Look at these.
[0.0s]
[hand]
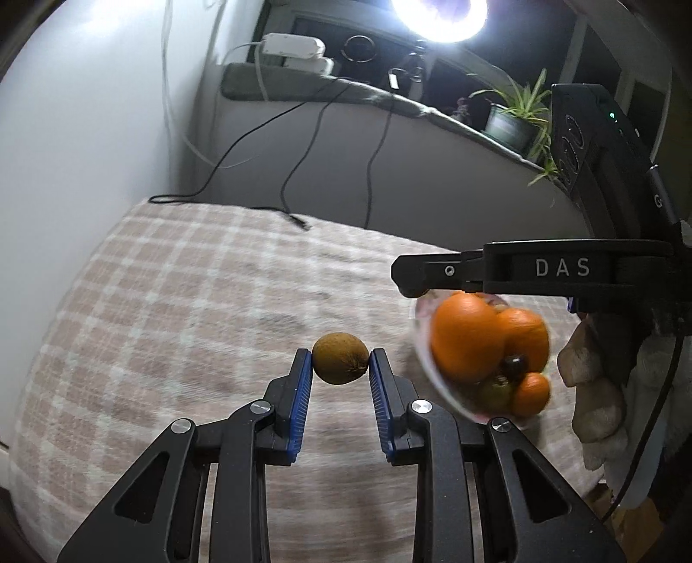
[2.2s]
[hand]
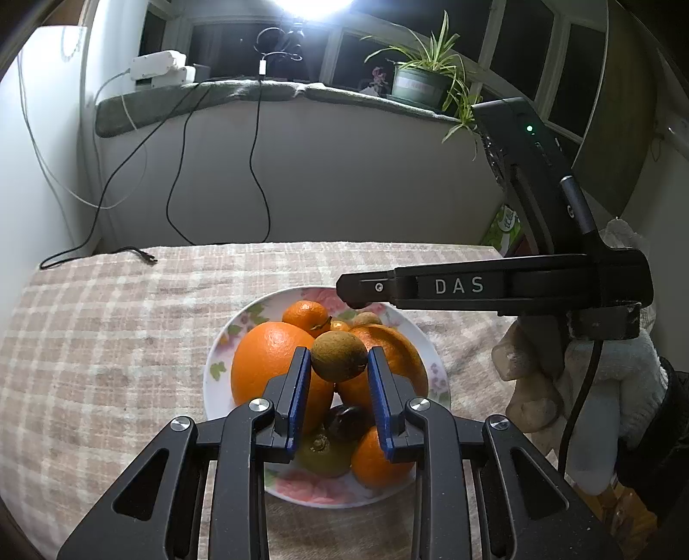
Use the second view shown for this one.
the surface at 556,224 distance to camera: 7.8 centimetres
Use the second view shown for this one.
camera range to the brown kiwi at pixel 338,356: 11.3 centimetres
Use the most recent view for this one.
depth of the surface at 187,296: 23.6 centimetres
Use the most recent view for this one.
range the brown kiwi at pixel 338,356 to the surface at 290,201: 51.3 centimetres
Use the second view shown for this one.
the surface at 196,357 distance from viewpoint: 19.3 centimetres
